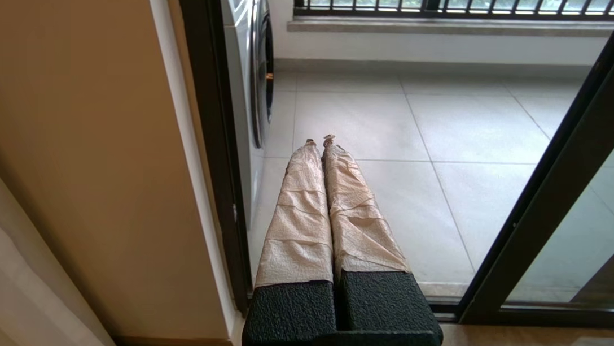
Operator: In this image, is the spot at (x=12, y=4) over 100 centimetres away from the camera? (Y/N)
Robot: N
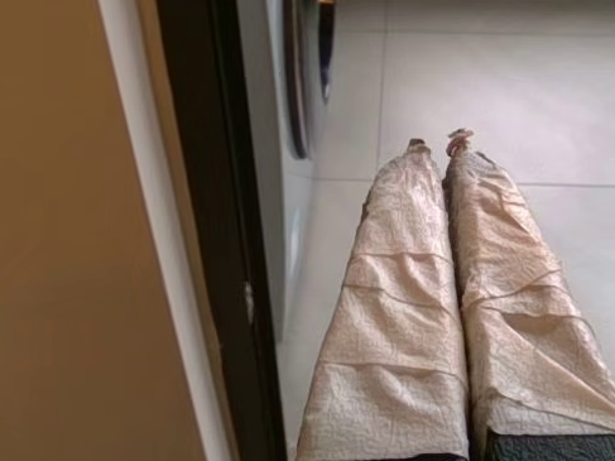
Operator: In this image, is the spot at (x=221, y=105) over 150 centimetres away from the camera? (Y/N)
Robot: N
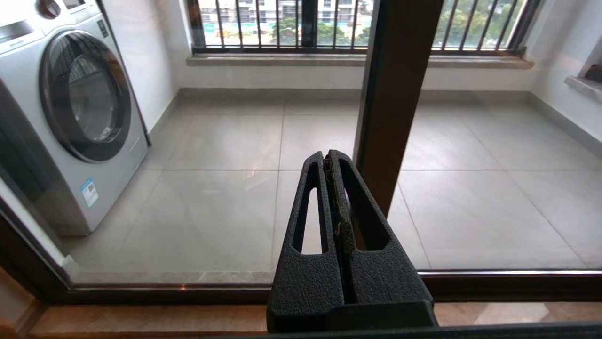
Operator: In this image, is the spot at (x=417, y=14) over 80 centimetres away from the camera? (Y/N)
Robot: N
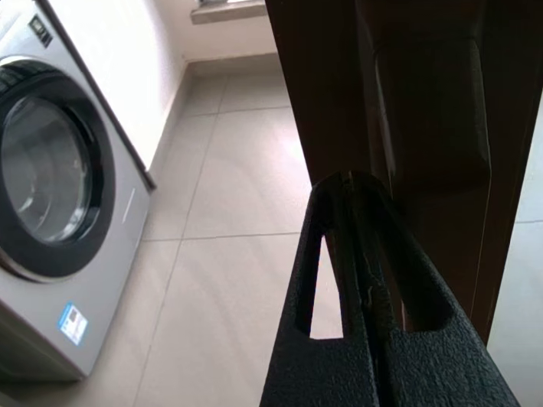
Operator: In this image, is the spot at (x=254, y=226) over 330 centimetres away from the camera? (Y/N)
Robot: N
